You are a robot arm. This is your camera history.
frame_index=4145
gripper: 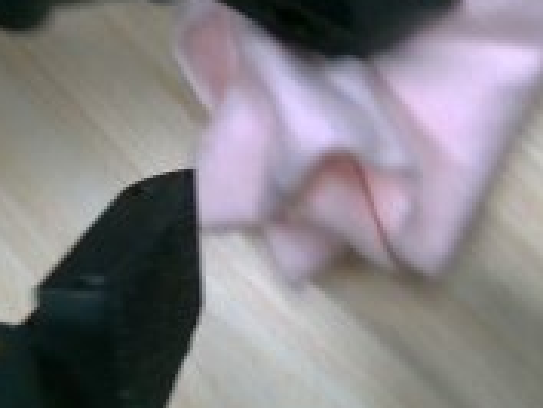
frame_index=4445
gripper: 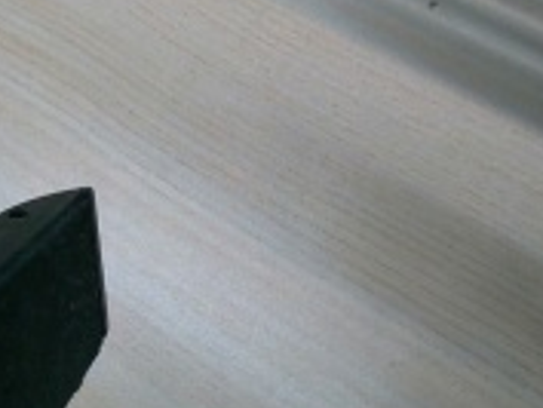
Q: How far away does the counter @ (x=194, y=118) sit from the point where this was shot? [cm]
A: 16.3cm.
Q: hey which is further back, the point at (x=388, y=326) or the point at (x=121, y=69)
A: The point at (x=121, y=69).
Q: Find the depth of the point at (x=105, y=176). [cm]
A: 17.0cm.
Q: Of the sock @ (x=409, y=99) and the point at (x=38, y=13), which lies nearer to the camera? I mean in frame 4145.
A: The point at (x=38, y=13).
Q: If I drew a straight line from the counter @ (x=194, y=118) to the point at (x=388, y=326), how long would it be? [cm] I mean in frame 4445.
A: 6.7cm.
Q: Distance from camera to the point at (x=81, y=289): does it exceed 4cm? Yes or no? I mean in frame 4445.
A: Yes.
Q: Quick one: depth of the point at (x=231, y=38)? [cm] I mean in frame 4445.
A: 16.1cm.
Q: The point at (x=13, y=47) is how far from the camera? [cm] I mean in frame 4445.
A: 18.2cm.
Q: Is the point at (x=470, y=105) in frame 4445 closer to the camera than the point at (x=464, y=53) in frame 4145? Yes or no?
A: No.
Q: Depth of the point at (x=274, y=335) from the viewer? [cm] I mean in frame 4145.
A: 14.1cm.
